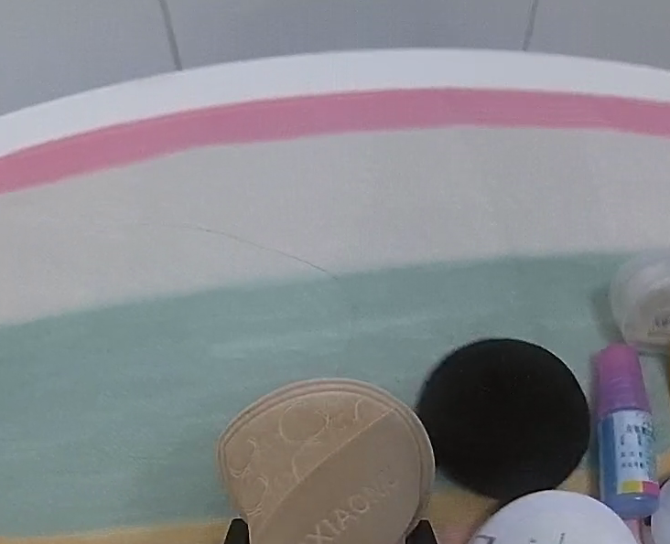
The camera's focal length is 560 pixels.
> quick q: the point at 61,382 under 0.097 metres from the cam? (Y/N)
N
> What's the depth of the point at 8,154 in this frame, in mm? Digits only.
264
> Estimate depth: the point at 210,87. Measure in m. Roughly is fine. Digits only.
0.28
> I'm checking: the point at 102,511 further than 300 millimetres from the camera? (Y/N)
N
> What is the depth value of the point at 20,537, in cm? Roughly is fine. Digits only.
15
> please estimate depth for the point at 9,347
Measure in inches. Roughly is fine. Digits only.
7
